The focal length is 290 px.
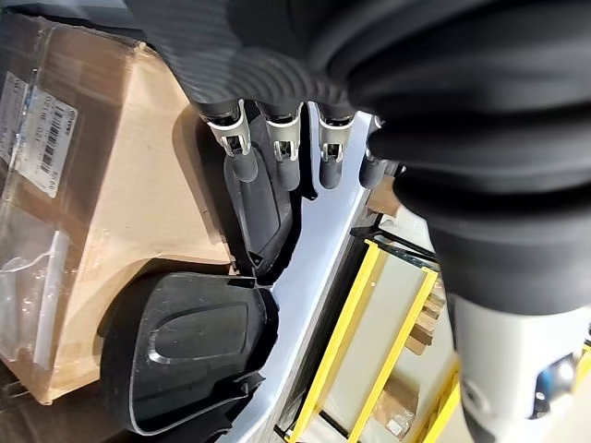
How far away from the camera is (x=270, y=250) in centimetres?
44.9

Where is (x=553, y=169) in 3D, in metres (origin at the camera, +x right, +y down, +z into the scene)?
(0.039, -0.011, 0.045)

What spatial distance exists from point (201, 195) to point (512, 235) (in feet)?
0.937

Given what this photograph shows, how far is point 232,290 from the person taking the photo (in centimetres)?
39.5

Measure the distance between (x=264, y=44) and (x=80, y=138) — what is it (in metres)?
0.224

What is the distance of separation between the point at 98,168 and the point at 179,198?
7.0 cm

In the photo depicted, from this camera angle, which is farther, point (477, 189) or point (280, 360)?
point (280, 360)

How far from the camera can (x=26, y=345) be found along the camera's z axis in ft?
0.795

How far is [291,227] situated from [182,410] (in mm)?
273

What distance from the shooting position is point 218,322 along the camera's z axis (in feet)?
1.235

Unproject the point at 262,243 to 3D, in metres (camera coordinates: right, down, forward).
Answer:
(-0.058, 0.008, 0.421)

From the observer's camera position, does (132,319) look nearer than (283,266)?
Yes

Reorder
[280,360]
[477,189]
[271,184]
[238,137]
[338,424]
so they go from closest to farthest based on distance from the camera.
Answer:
[477,189], [238,137], [271,184], [280,360], [338,424]

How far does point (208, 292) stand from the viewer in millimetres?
354

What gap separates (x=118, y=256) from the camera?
0.807 ft

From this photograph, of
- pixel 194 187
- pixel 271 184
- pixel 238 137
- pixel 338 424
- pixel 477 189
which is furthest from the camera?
pixel 338 424

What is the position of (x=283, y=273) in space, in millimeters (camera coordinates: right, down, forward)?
(-32, 61, 484)

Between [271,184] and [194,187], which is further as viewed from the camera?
[271,184]

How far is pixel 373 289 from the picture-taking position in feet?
5.124

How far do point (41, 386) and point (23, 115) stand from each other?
0.227 metres

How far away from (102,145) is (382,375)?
4.876 feet

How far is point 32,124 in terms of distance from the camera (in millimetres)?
238

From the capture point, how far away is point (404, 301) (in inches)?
57.60
